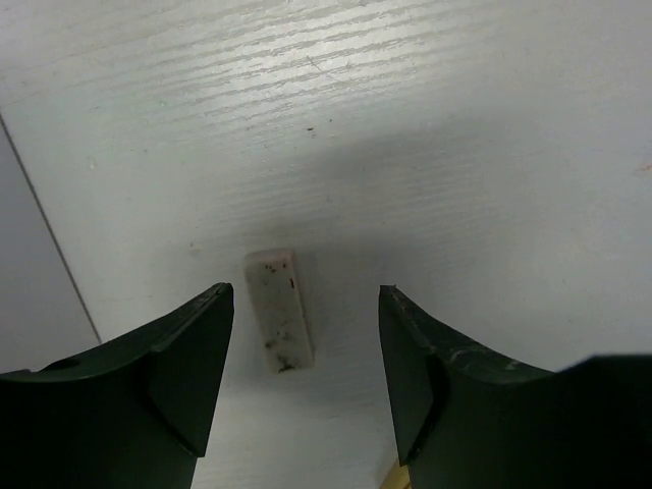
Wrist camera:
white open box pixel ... No white open box visible.
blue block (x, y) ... Blue block not visible.
